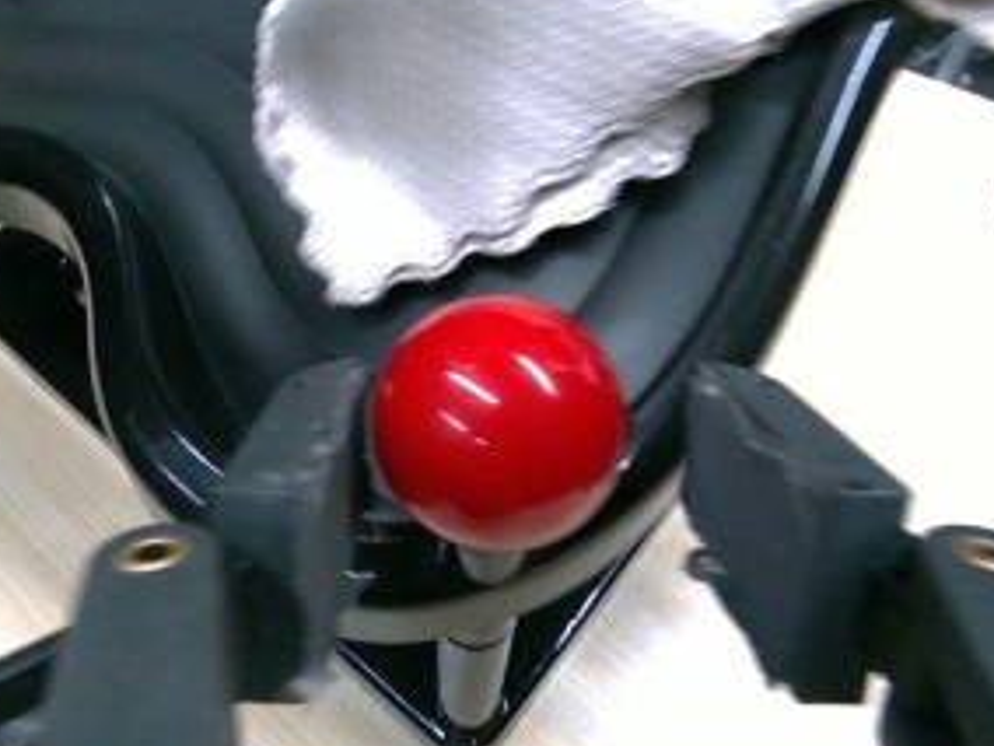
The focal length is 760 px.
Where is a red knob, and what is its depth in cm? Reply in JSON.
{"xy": [502, 422], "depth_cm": 8.9}
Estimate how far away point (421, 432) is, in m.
0.083
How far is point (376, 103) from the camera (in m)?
0.159
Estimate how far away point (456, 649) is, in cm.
14.2
